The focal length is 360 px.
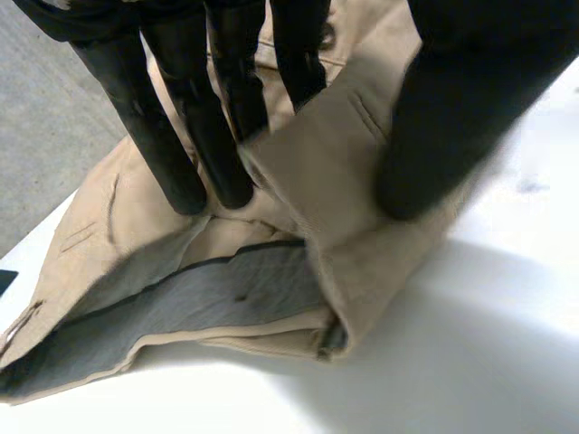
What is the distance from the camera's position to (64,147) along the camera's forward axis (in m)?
0.607

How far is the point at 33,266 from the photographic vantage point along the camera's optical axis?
414mm

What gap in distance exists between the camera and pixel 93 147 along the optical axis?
2.078 feet

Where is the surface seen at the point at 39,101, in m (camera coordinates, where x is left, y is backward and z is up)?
(0.410, -0.574, 0.194)

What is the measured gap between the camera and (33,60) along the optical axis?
0.562 meters

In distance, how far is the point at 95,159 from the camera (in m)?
0.638

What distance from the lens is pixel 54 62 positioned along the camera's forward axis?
57.8 cm

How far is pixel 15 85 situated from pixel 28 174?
0.455 ft

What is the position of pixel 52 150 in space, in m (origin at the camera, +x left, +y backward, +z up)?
(0.403, -0.595, 0.118)

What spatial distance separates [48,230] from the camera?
0.532m

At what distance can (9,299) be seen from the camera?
370 mm

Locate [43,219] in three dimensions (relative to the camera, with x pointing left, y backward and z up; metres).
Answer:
(0.422, -0.602, 0.001)

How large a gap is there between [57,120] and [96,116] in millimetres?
61

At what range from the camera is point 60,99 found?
591 mm

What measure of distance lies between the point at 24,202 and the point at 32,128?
12.3cm
